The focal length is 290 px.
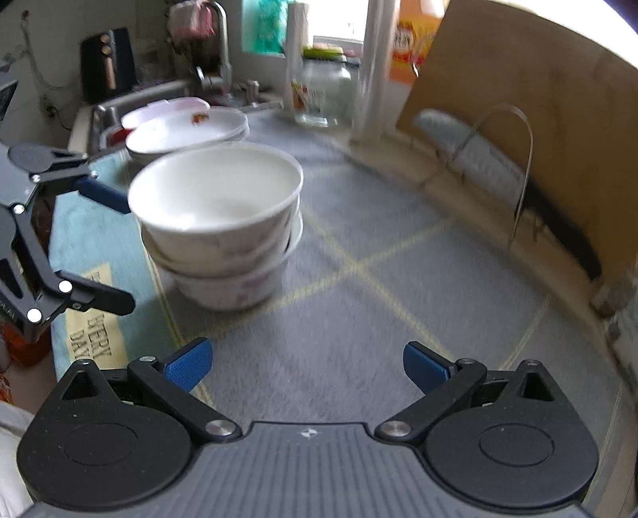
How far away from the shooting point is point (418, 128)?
1.124 feet

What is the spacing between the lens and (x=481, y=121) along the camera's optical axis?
10.27 inches

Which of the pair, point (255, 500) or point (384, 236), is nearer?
point (255, 500)

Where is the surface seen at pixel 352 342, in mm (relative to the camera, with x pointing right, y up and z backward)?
(31, -49, -203)

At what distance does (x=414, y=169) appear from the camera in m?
0.398

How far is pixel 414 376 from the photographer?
4.78 inches

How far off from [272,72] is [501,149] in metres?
0.656

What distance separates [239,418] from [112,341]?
11.7cm

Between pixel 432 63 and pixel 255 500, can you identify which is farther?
pixel 432 63

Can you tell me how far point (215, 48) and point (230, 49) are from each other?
0.118 metres

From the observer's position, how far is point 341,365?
191 millimetres

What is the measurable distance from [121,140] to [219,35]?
0.363 m

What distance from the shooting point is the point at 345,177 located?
0.360 meters

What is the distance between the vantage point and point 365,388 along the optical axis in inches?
7.08

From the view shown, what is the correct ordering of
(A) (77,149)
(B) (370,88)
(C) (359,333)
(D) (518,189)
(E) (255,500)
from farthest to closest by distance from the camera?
(A) (77,149) → (B) (370,88) → (D) (518,189) → (C) (359,333) → (E) (255,500)

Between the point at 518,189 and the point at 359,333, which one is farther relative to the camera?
the point at 518,189

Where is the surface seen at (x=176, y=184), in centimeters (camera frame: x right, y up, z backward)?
(-9.7, 6.5, -19.5)

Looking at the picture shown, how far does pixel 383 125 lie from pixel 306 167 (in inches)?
8.66

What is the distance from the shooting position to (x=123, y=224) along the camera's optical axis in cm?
27.8

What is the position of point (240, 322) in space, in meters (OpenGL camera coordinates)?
(-0.050, -0.037, -0.210)

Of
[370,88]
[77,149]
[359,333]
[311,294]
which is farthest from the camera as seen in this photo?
[77,149]

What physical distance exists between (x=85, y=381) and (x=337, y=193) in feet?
1.013

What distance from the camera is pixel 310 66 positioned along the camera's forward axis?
1.405ft
